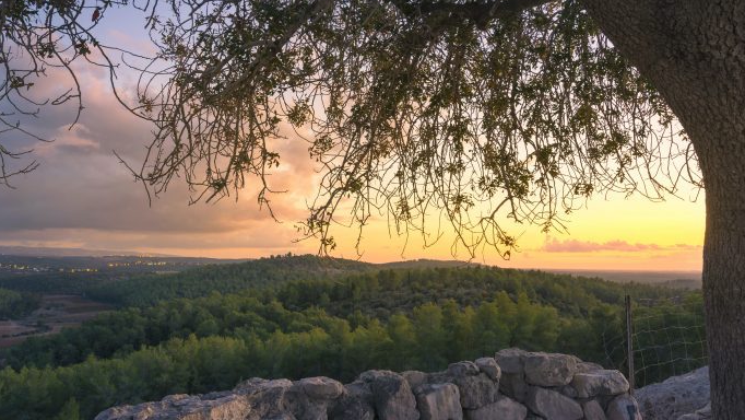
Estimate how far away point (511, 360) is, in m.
5.945
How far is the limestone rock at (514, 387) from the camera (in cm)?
591.4
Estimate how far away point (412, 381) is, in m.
5.730
